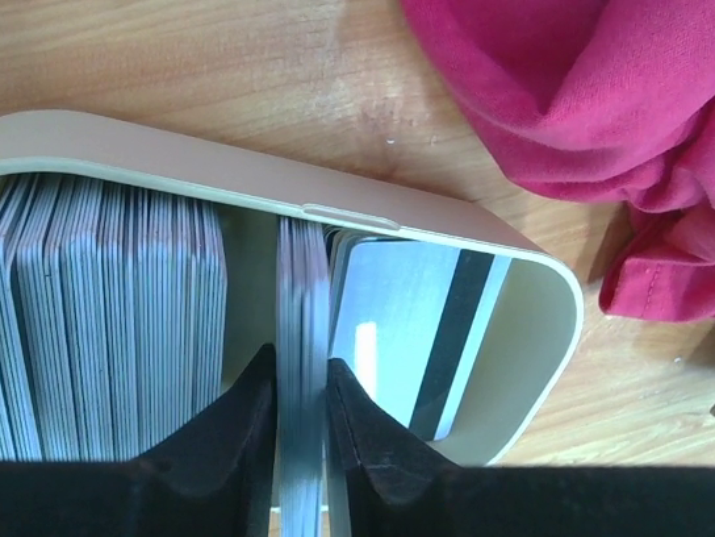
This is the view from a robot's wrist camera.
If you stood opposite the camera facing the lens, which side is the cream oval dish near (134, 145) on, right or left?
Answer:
right
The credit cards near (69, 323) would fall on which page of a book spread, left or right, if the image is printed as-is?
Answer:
left
